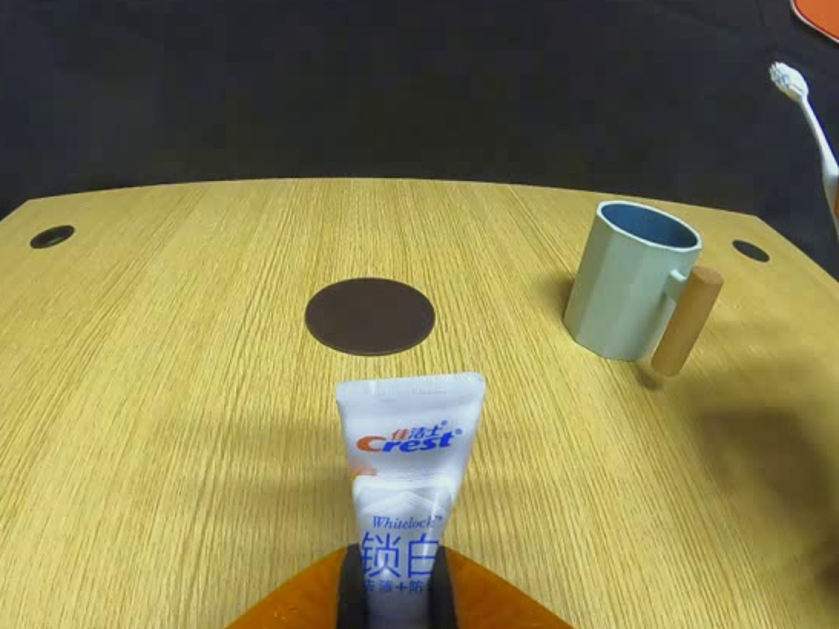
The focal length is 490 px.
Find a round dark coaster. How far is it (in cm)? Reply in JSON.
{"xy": [367, 315], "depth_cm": 36.4}
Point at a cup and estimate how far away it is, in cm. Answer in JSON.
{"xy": [646, 292], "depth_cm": 30.1}
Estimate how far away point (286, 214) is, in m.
0.50
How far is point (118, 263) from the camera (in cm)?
40.5
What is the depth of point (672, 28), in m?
0.45
